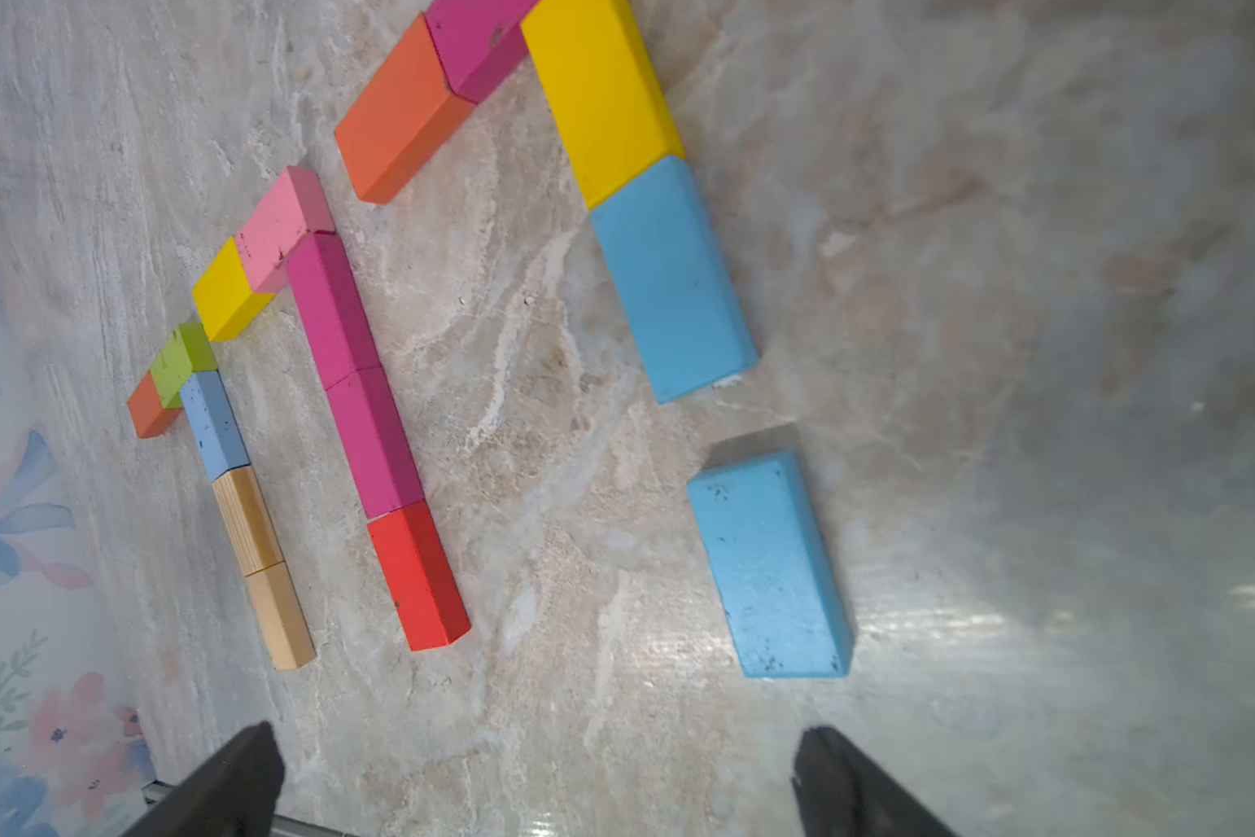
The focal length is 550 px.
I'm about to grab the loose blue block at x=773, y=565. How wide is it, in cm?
About 3.1 centimeters.

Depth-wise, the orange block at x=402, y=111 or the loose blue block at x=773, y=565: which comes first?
The loose blue block.

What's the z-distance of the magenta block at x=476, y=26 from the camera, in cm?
About 17.5 centimeters.

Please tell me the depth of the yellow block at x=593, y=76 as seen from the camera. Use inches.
About 6.1 inches.

